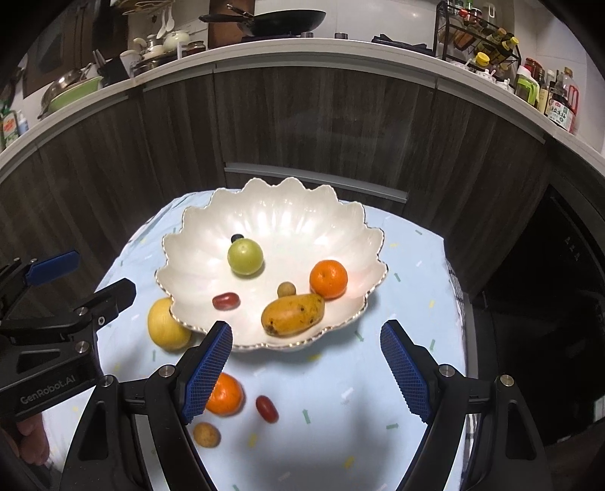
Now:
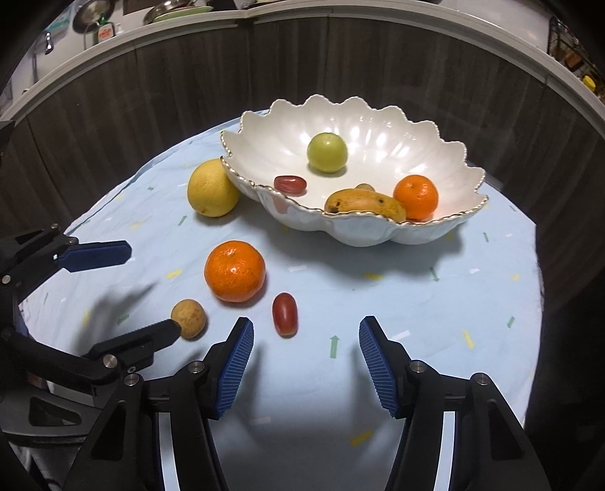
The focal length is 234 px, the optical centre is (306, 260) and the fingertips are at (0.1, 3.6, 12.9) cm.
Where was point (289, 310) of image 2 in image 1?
[268, 406]
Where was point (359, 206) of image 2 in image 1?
[287, 321]
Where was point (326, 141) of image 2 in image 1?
[242, 250]
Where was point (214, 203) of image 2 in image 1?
[177, 342]
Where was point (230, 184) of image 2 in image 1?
[183, 325]
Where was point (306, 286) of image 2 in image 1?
[271, 382]
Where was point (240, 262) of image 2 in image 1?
[224, 391]
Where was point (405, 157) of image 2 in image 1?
[310, 230]
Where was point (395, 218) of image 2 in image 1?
[316, 317]
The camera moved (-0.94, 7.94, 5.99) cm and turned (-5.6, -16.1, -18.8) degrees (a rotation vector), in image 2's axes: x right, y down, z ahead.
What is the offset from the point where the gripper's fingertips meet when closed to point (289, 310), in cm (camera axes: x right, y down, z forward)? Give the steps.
In image 1: (268, 406)
Lens distortion: too large to triangulate
Depth ≈ 15.3 cm
Right of the camera = (x - centre x) · depth / focal length = (289 - 306) · 15.3 / 234 = -1.1 cm
Down from the camera = (y - centre y) · depth / focal length = (310 - 260) · 15.3 / 234 = 3.3 cm
Offset = (right, down, depth) - fingertips = (-1.1, 3.3, 15.3) - (0.1, 3.6, 12.9) = (-1.2, -0.3, 2.4) cm
Between the fingers? no
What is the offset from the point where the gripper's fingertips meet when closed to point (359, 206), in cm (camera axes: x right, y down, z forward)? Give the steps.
In image 1: (287, 321)
Lens distortion: small
Without the rotation = (287, 321) rotated by (5.6, 16.1, 18.8) degrees = (337, 299)
Disparity in y = 299 - 206 = 93 px
Pixels from centre = 299 - 260 = 39 px
Depth = (focal length · move down - pixels from centre · move ahead) / disparity = (234 · 7.94 - 39 · 5.99) / 93 = (1857.96 - 233.61) / 93 = 1624.35 / 93 = 17.5 cm
Right of the camera ≈ 4.1 cm
Down from the camera ≈ -4.2 cm
Offset = (right, down, depth) - fingertips = (4.1, -4.2, 17.5) - (0.1, 3.6, 12.9) = (4.0, -7.8, 4.6) cm
Between the fingers? no
